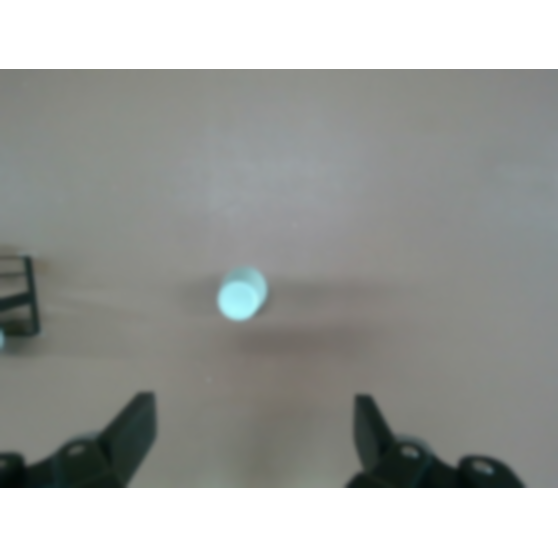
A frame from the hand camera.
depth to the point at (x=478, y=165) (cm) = 51.9
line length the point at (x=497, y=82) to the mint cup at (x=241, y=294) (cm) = 49.2
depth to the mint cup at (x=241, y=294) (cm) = 46.1
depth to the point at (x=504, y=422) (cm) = 59.0
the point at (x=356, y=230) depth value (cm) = 53.5
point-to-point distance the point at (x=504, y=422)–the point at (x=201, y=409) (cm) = 53.3
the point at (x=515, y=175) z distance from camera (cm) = 52.2
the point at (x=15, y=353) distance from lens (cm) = 56.6
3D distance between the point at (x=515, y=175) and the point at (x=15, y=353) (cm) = 86.7
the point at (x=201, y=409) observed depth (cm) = 58.4
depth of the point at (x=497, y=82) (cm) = 50.0
